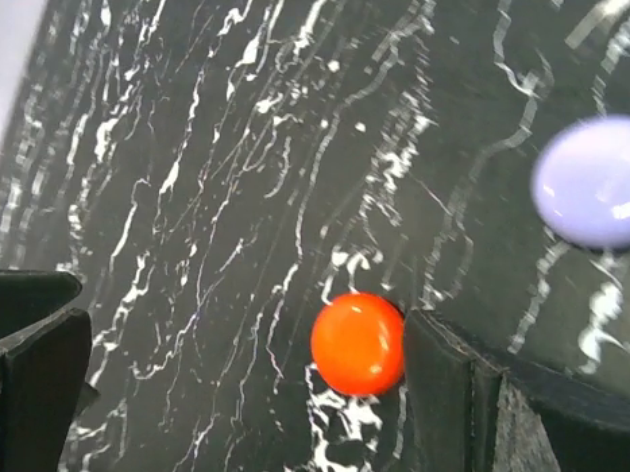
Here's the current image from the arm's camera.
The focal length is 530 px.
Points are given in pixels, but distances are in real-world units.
need distance pixel x=517, y=10 to pixel x=88, y=451
Use a full sentence. The segment joining pixel x=517, y=10 and pixel x=88, y=451 has a length of 410 mm.
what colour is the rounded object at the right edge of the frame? It's a pale lavender purple.
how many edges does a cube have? A cube has 12 edges.
From where the camera stands, is pixel x=243, y=41 or the lavender case @ x=609, y=181 closer? Use a full sentence. Of pixel x=243, y=41 and the lavender case @ x=609, y=181, the one in front from the camera's view is the lavender case @ x=609, y=181.
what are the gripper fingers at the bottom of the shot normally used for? They're used for grasping and holding objects.
Compute the depth of pixel x=262, y=45 in camera coordinates. Tell me briefly. The depth of pixel x=262, y=45 is 367 mm.
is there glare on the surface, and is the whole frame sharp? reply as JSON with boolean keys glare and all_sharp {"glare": true, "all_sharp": false}
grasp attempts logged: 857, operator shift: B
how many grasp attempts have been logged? 857 grasp attempts have been logged.
What's the depth to the spot @ x=359, y=344? Use a full sentence. In this image, the depth of the spot @ x=359, y=344 is roughly 246 mm.
